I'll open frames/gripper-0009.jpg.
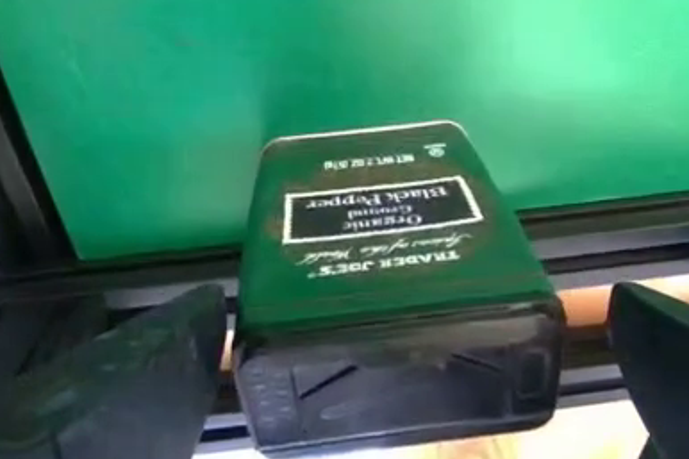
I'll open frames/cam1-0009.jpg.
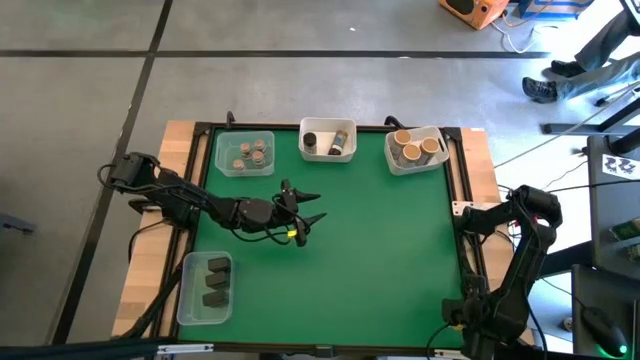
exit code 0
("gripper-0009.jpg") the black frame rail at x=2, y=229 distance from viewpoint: 173 mm
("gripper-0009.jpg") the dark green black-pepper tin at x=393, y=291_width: 55 mm
